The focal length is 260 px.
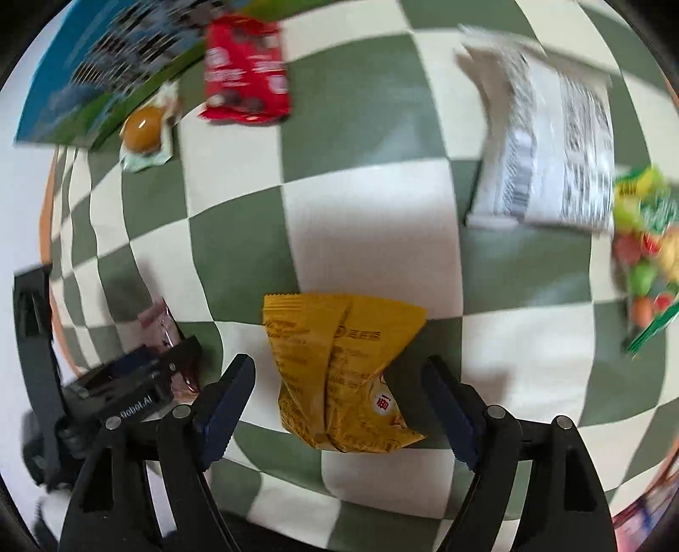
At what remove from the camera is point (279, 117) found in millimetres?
102

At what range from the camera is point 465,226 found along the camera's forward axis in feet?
0.306

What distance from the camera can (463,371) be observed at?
11.0 cm

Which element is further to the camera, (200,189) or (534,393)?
(200,189)

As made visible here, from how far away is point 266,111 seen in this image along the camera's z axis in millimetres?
101

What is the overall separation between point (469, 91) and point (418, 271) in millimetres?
81

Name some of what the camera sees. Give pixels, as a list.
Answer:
- yellow packet (340,374)

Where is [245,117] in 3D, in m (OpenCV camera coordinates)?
(-0.045, -0.084, 0.104)

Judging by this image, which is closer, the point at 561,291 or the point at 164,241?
the point at 561,291

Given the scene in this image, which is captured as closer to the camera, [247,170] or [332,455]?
[247,170]

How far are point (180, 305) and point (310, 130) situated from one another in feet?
0.472

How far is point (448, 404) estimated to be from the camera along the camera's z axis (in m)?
0.082

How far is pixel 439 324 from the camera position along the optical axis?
0.355 feet

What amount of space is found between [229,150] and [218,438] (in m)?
0.131

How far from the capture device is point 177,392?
0.174 meters

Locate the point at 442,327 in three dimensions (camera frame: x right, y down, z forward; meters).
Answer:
(0.046, 0.017, 0.108)

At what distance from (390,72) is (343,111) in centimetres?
2.7

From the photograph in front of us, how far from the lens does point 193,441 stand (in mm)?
61
